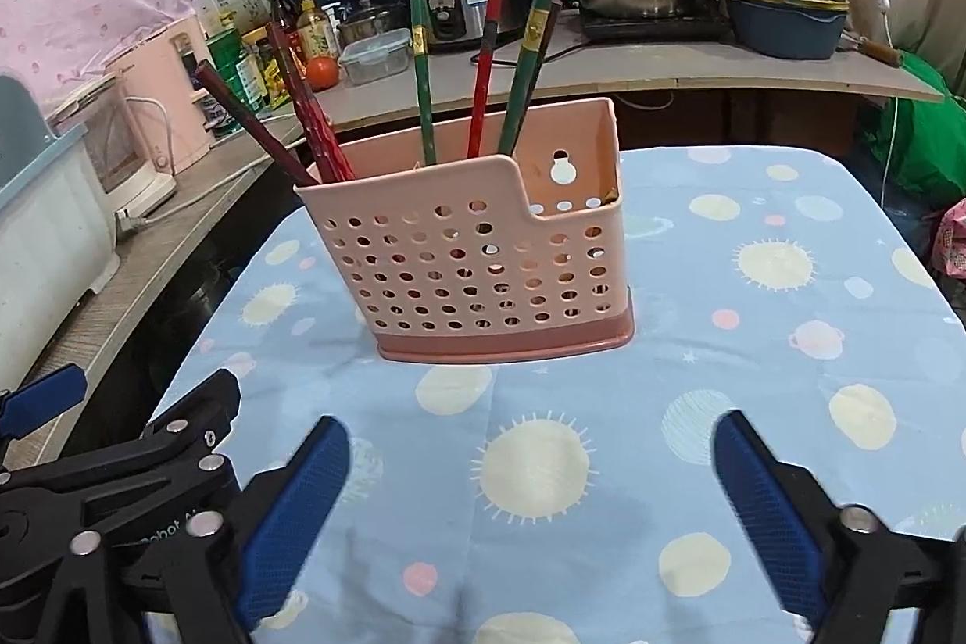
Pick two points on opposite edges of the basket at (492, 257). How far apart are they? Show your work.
Physical size ≈ 16.0 cm
Opposite edges: (451, 119), (483, 362)
Size in the image = sqrt((483 - 451)^2 + (362 - 119)^2) = 245 px
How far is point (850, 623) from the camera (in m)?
0.040
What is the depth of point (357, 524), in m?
0.246
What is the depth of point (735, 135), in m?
0.795
